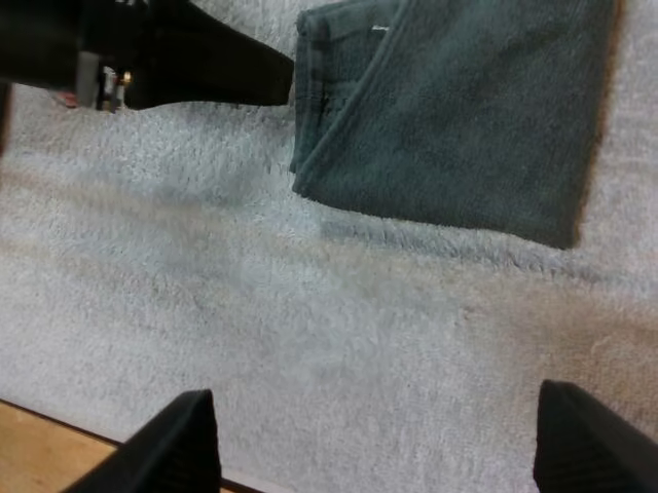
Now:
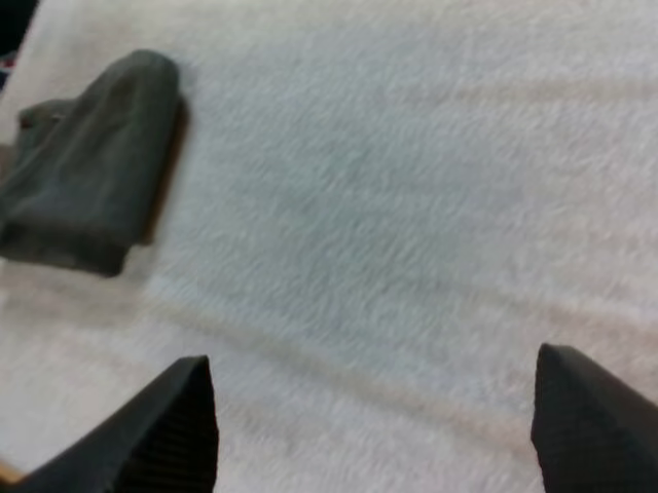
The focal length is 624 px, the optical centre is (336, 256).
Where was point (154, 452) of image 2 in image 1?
on the gripper
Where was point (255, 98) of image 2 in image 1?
out of view
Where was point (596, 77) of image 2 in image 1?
out of view
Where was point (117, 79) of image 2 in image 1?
out of view
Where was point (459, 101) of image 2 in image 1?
out of view
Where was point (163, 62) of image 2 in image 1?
out of view
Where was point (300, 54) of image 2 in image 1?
out of view
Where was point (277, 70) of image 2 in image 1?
out of view
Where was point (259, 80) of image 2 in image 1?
out of view
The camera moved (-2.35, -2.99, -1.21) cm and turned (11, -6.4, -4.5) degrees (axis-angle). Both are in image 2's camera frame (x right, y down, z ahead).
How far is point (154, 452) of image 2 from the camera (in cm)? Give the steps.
In image 1: it moves with the camera, so can't triangulate
Estimated depth ≈ 8.6 cm
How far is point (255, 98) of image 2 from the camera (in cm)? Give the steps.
In image 1: out of view, so can't triangulate
Estimated depth ≈ 49.4 cm
